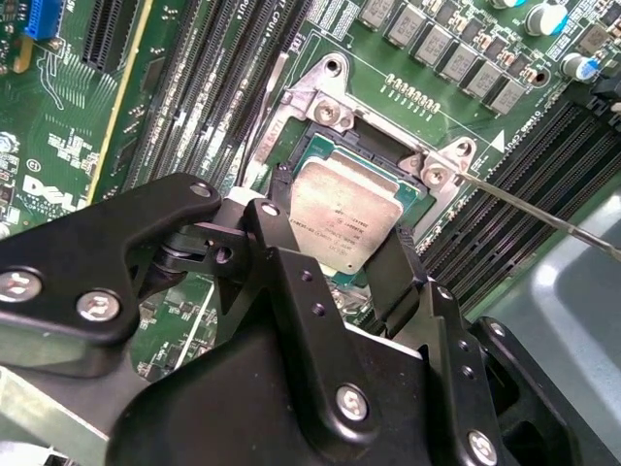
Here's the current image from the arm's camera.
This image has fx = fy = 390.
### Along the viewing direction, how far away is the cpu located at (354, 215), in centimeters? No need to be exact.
14 cm

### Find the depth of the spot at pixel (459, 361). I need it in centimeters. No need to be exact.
9 cm

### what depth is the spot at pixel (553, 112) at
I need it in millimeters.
133 mm

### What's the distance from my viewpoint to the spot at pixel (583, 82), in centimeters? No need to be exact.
12 cm

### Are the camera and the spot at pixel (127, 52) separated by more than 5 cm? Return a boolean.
true

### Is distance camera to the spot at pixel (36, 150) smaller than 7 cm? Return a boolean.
false

